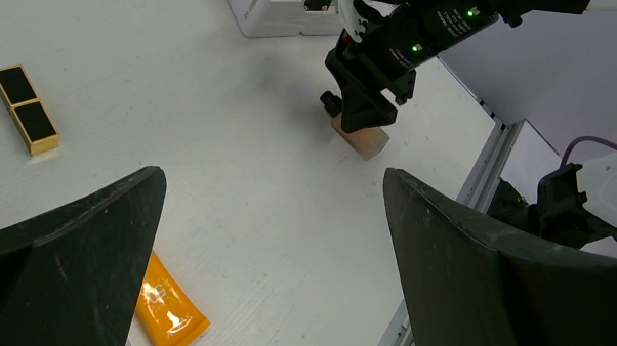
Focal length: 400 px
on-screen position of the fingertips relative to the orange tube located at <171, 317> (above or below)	above
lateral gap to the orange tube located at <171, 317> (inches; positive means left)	3
